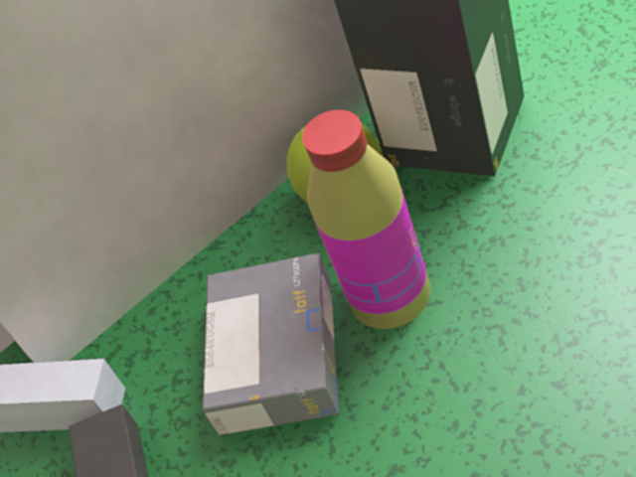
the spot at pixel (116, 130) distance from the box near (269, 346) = 14.8cm
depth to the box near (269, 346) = 60.5cm
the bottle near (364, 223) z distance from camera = 55.8cm
